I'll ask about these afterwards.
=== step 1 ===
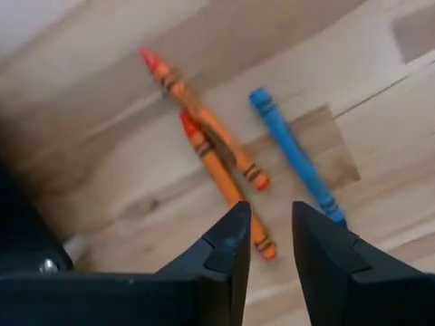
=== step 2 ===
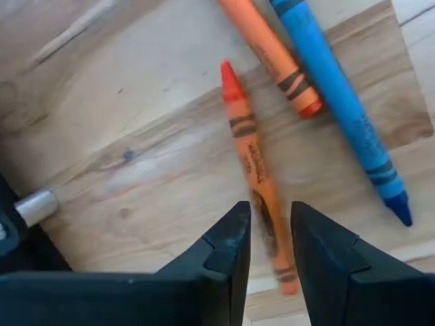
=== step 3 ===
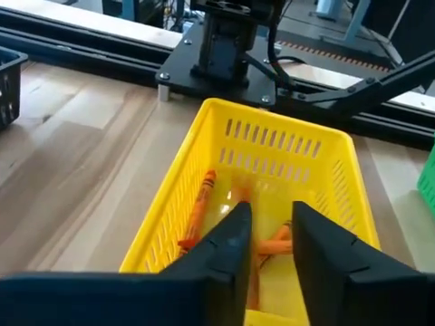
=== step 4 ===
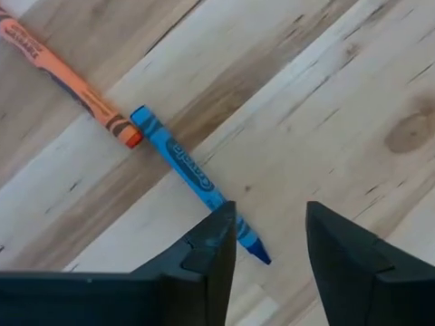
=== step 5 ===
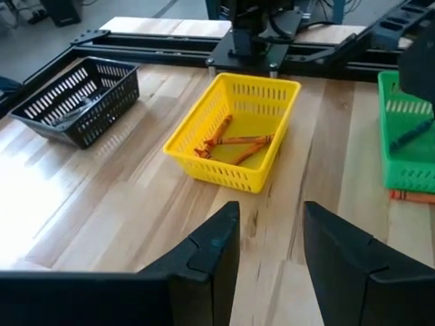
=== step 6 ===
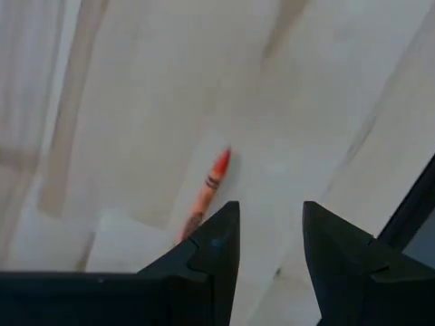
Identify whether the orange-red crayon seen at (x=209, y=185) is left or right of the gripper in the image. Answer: Left
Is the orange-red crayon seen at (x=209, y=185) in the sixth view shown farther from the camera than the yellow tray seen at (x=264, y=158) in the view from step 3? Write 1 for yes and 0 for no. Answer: 0
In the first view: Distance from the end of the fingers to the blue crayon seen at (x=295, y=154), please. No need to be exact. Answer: Roughly 5 cm
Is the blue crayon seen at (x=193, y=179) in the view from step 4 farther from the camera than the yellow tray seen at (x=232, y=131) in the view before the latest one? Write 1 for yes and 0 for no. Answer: 0
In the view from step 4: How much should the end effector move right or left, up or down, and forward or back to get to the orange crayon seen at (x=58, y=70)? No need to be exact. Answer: Left 9 cm / up 5 cm / forward 3 cm
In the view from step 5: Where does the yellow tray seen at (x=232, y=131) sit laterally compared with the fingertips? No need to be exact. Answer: Left 3 cm
